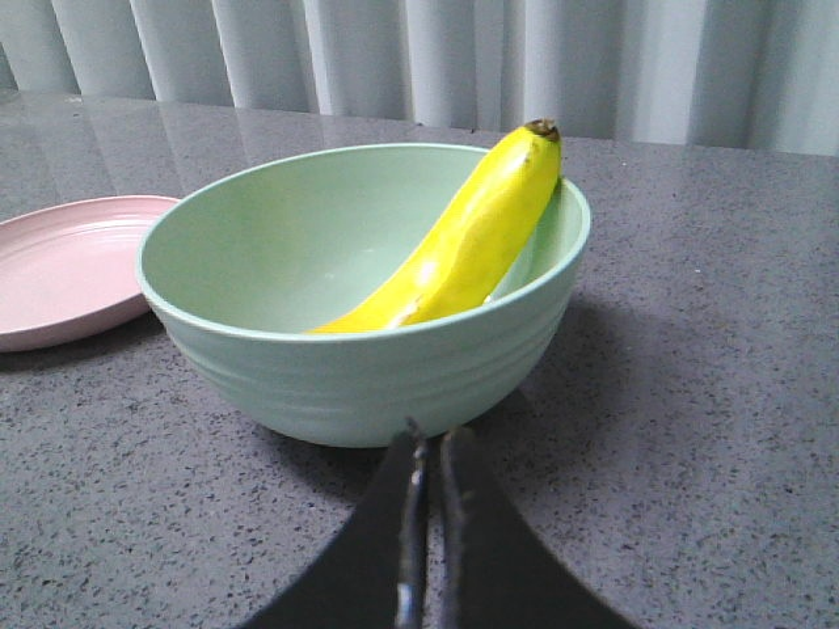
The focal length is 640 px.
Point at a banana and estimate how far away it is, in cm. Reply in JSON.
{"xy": [476, 239], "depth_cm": 29.5}
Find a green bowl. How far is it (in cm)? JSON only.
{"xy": [283, 243], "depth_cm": 36.3}
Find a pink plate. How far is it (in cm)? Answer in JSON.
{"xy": [68, 285], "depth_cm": 44.5}
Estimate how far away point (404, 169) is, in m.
0.364
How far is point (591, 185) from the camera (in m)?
0.541
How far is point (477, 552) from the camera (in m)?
0.075
